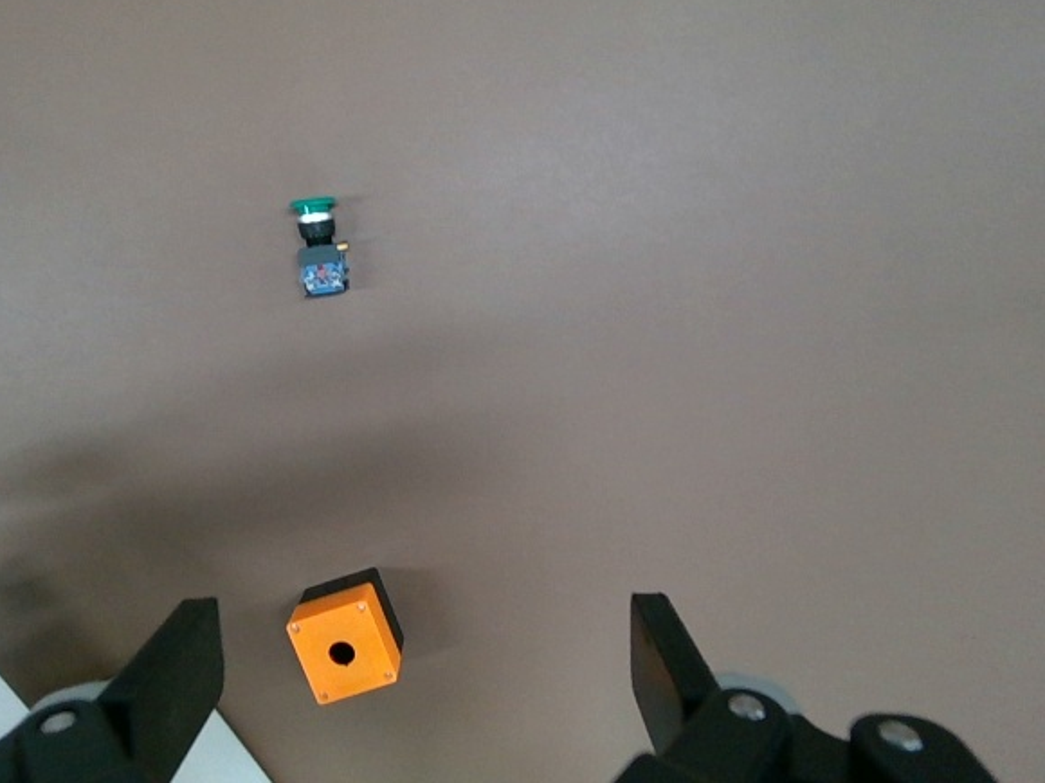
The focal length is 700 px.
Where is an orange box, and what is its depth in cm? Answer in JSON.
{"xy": [346, 634], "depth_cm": 57.5}
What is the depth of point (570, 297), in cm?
59.2
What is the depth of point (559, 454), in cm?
61.4
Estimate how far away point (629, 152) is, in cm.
57.1
